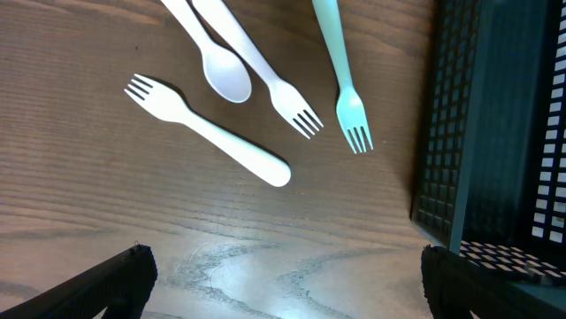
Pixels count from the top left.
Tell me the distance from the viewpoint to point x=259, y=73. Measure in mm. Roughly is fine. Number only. 252
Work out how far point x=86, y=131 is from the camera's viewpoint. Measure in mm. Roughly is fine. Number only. 240
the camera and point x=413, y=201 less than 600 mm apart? Yes
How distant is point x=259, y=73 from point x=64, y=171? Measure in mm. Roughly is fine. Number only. 185
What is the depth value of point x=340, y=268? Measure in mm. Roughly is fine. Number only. 263
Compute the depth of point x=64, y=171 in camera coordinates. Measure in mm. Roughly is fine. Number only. 239
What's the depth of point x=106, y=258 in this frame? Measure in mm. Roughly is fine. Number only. 243
